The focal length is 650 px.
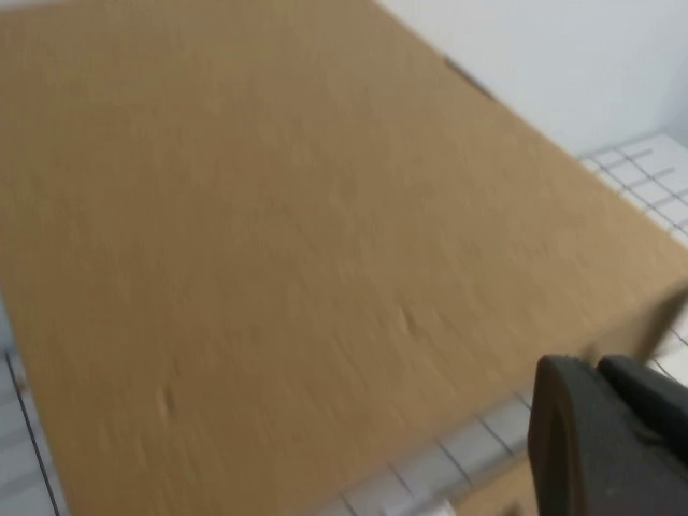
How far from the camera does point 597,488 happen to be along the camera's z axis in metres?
0.07

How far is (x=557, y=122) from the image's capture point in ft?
2.73

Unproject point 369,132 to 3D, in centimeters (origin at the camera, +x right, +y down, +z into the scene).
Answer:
(1.2, -6.6, 33.1)

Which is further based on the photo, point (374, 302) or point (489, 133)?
point (489, 133)

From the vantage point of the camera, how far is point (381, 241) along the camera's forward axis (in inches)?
11.08

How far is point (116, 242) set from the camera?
0.886 ft

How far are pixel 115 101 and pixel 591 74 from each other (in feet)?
2.13

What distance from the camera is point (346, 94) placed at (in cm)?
35.3

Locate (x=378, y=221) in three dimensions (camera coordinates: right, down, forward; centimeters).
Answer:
(1.4, -1.9, 28.9)

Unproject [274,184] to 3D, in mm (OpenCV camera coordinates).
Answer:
(-33, -36, 299)

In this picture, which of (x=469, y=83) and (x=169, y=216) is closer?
(x=169, y=216)

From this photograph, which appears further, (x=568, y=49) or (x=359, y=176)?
(x=568, y=49)

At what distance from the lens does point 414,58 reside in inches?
15.34

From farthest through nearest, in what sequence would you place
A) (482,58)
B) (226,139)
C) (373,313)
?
(482,58), (226,139), (373,313)

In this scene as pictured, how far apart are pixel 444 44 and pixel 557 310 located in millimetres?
459

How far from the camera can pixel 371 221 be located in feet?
0.95

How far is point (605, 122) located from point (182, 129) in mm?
724

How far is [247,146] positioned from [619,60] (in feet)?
2.18

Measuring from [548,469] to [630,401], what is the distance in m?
0.02

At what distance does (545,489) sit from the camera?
0.11 meters

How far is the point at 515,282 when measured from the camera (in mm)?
274

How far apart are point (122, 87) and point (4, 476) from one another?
0.31m

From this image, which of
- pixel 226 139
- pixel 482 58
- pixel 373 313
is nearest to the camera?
pixel 373 313
